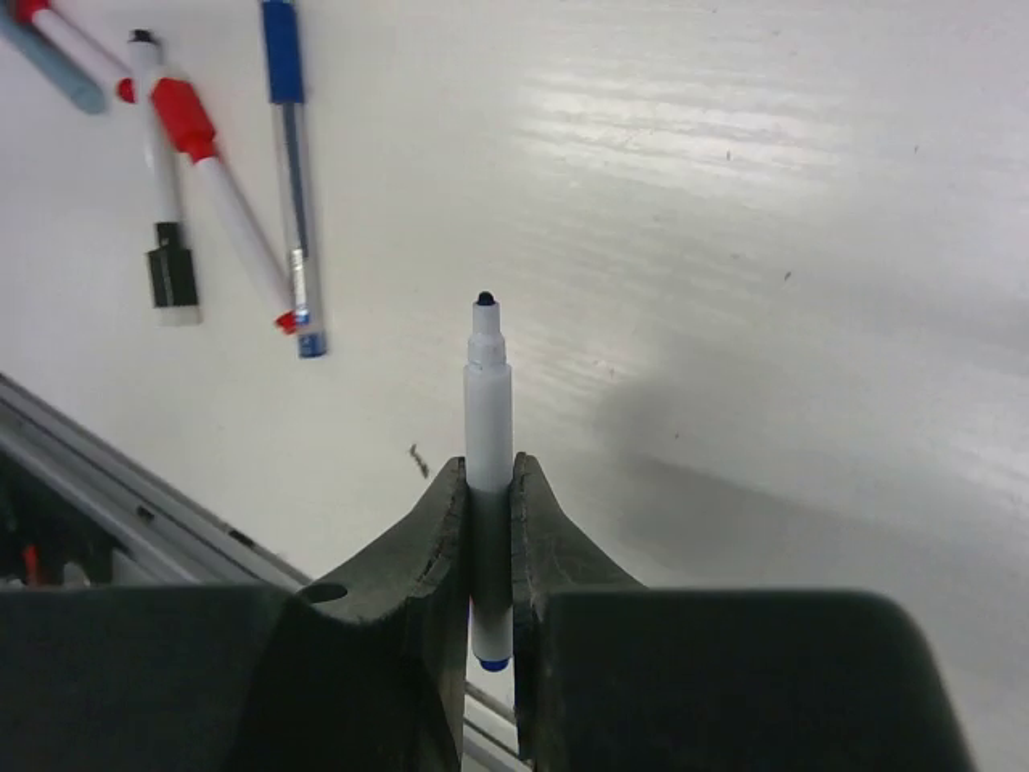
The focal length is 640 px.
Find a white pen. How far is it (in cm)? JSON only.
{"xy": [487, 370], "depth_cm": 11.8}
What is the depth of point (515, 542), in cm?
9.5
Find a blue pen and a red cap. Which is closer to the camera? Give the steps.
Blue pen: pixel (286, 113), depth ≈ 20.5 cm
Red cap: pixel (177, 103), depth ≈ 22.7 cm
Compare the depths: 20.5 < 22.7
Closer: blue pen
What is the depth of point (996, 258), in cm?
11.9
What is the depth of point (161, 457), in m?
0.30
